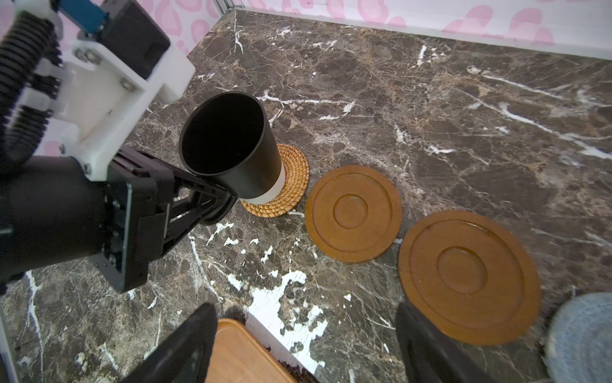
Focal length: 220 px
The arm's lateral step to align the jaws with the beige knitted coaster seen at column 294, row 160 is 10 millimeters left.
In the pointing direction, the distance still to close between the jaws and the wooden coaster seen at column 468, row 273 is 83 millimeters.
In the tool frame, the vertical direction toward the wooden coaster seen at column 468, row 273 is down.
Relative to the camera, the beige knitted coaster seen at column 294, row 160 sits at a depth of 301 millimeters.
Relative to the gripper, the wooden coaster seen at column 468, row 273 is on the right.
